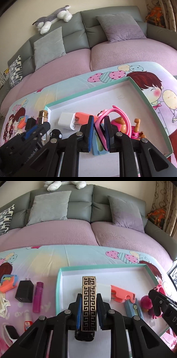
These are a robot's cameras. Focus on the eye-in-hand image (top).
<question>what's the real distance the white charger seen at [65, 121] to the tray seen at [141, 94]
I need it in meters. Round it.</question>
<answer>0.20 meters</answer>
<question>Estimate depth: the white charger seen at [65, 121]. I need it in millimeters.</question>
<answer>189 millimeters</answer>
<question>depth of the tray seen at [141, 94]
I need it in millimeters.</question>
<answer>176 millimeters</answer>
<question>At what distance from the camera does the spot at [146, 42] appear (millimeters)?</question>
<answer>498 millimeters</answer>
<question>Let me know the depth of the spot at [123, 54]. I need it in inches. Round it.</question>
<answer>16 inches</answer>
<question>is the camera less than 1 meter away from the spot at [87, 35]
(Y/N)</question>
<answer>Y</answer>
